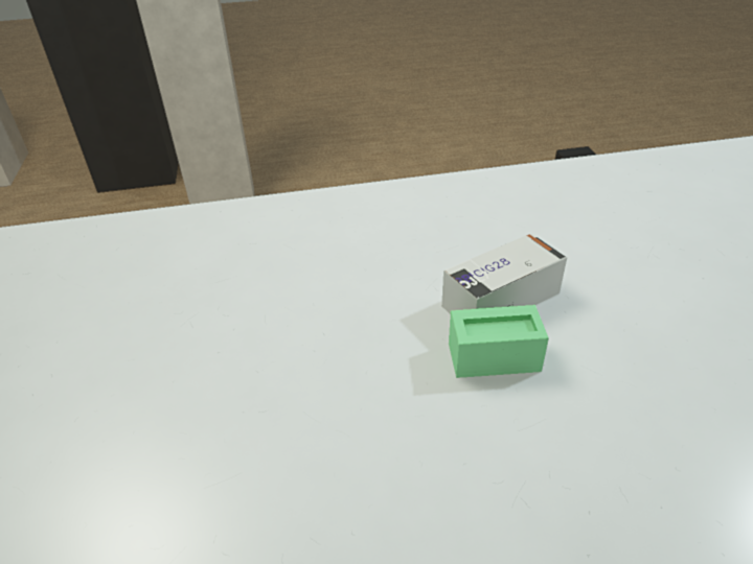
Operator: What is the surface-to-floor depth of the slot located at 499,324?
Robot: about 0.006m
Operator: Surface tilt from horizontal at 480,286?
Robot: about 0°
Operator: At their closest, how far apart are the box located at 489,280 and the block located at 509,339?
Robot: about 0.006m
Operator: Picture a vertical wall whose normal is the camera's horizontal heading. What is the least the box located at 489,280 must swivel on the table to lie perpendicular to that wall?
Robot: about 59°
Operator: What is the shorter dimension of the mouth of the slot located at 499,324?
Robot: about 0.018m
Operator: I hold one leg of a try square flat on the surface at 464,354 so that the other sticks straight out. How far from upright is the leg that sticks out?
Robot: about 90°
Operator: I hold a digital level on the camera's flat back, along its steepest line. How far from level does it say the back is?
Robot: about 51°
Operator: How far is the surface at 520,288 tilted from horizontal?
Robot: about 90°
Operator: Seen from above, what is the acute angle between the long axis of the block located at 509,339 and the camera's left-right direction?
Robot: about 4°
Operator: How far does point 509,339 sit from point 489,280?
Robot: about 0.062m
